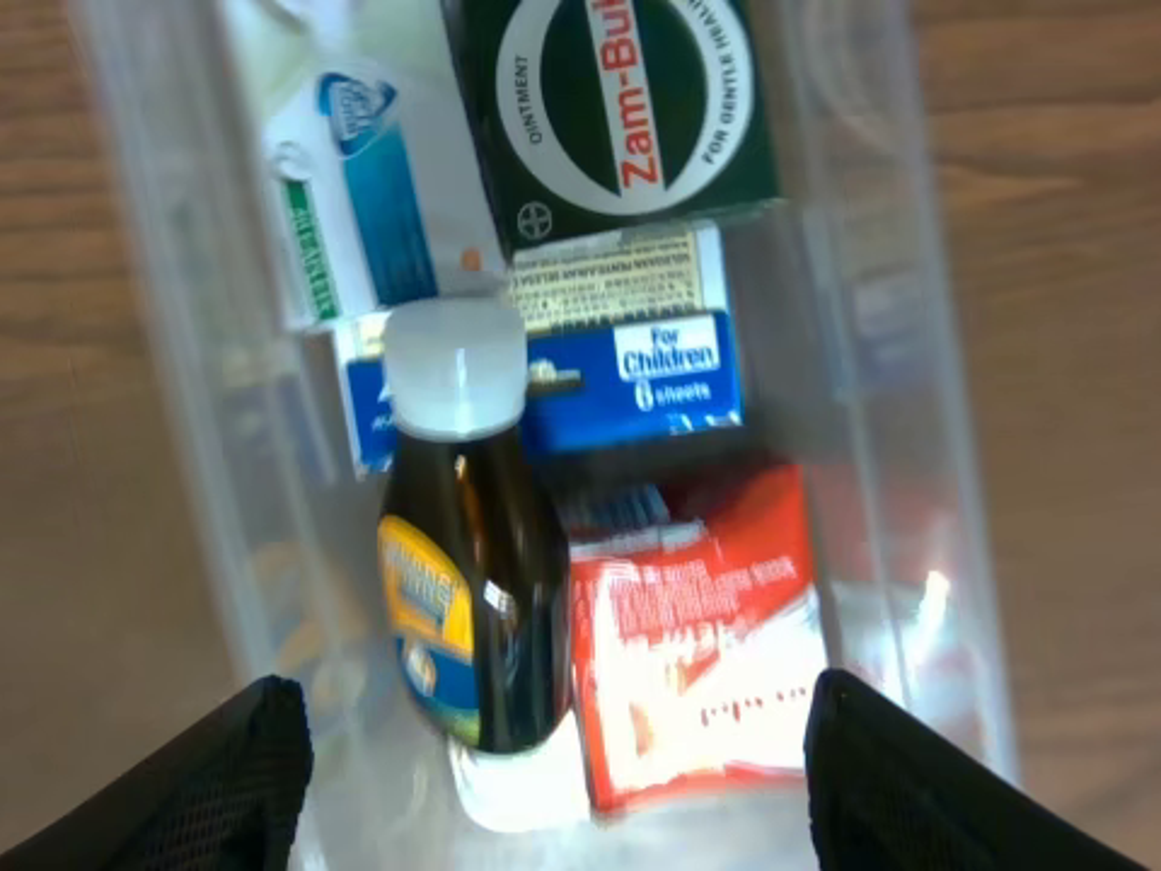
The bottle at (470, 535) measures 4 cm across.
In real life, the bottle at (470, 535) is about 11 cm long.
In camera coordinates, the bottle at (470, 535) has a depth of 17 cm.
